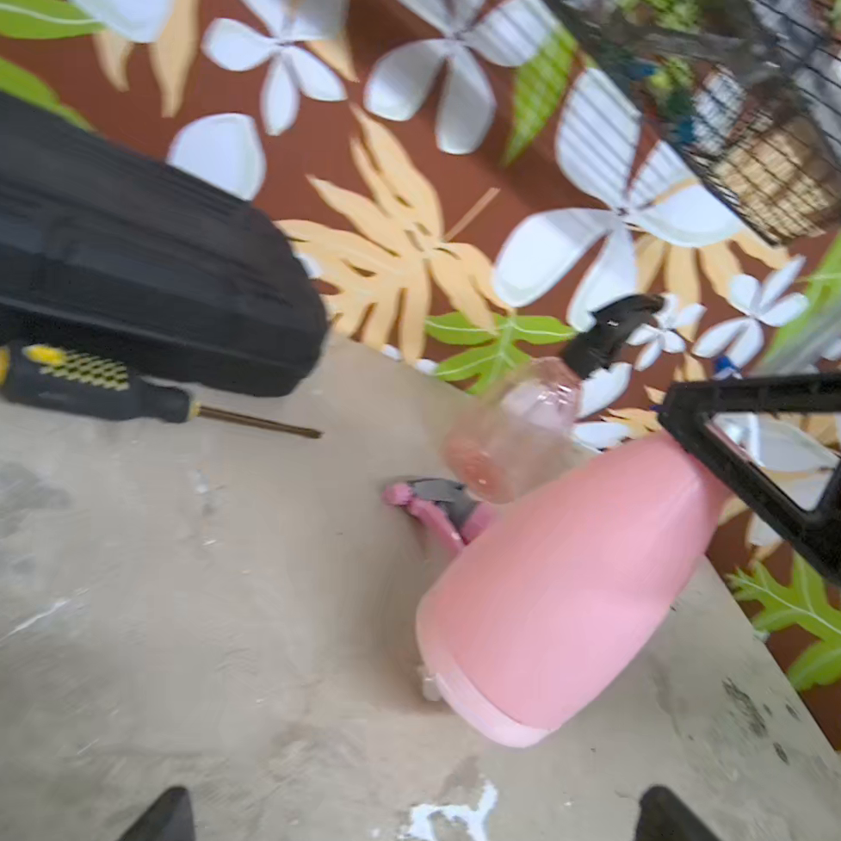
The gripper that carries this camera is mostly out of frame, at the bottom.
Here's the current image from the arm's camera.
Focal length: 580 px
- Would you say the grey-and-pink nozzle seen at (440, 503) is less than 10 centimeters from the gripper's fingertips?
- no
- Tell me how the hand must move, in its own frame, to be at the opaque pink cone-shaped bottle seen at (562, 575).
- 5.6 centimeters right, 4.0 centimeters down, 12.6 centimeters forward
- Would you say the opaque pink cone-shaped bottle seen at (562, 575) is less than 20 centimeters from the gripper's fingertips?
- yes
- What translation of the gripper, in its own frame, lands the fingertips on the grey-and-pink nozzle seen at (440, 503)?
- 1.6 centimeters right, 10.9 centimeters down, 31.3 centimeters forward
